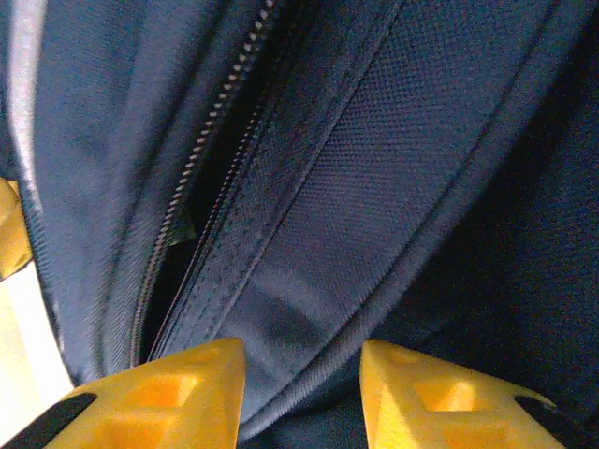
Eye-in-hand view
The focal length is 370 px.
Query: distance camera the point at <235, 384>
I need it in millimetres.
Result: 83 millimetres.
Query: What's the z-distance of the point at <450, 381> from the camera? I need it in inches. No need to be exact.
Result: Looks like 3 inches.
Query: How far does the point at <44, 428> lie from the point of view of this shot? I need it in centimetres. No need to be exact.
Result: Roughly 5 centimetres from the viewpoint.
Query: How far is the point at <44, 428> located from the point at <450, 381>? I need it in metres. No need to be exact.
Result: 0.07 metres or so.
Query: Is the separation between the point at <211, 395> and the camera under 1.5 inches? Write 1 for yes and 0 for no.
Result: 0
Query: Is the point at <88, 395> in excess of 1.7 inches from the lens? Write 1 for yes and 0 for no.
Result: 1
